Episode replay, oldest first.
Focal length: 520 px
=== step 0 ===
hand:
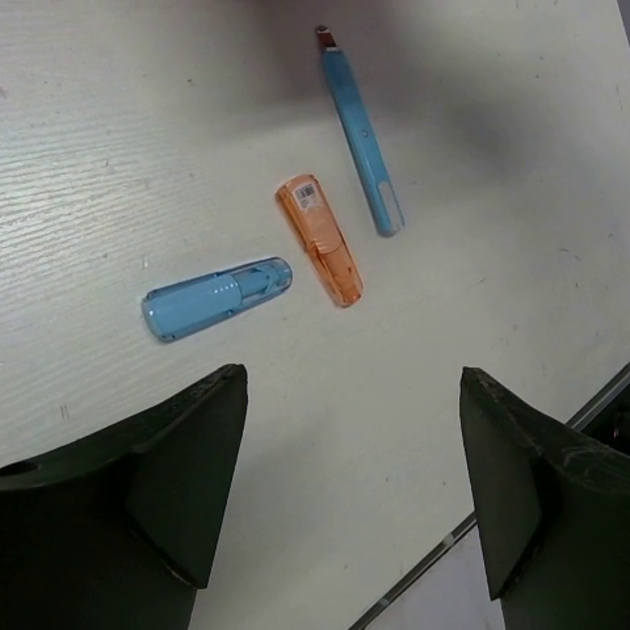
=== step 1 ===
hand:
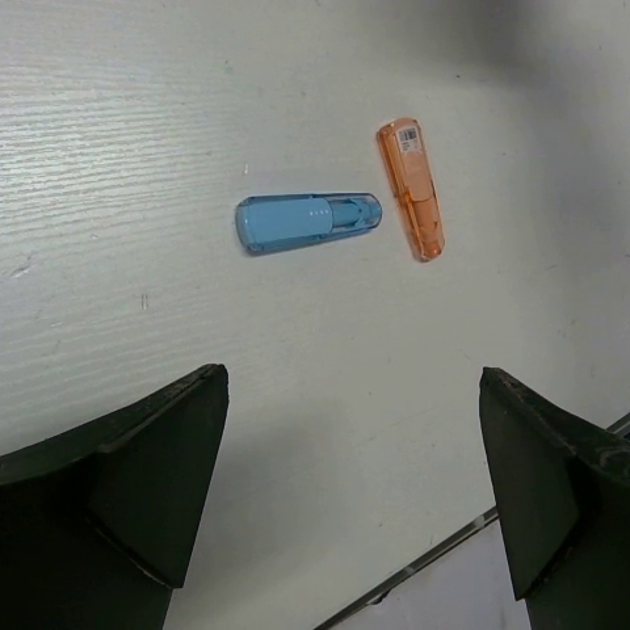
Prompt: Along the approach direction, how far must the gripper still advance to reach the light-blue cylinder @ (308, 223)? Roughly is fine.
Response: 13 centimetres ahead.

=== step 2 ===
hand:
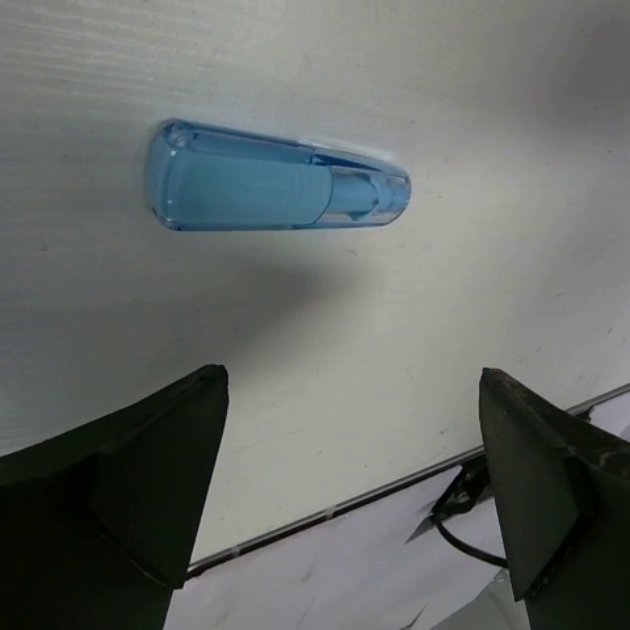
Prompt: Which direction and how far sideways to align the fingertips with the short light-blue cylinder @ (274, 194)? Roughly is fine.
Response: 2 centimetres left, more or less.

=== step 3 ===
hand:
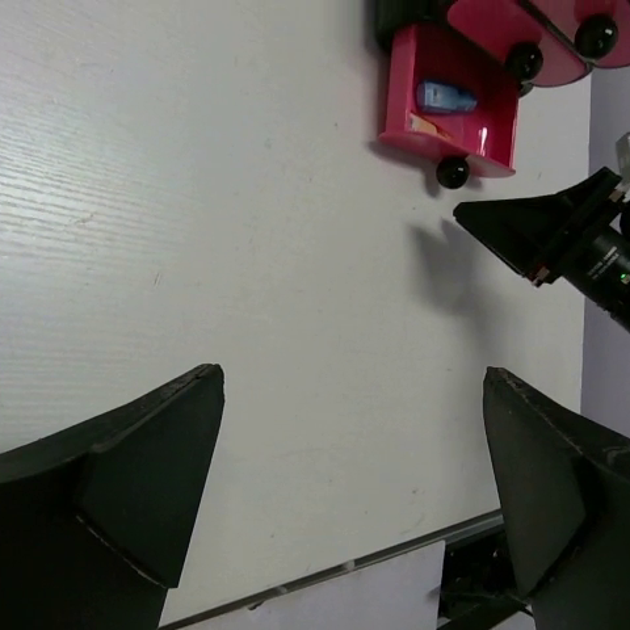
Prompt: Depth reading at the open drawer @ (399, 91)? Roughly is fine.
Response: Close to 41 centimetres.

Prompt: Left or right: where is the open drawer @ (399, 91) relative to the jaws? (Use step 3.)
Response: Looks like right.

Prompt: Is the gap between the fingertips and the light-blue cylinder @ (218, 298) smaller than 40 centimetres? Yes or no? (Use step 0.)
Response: yes

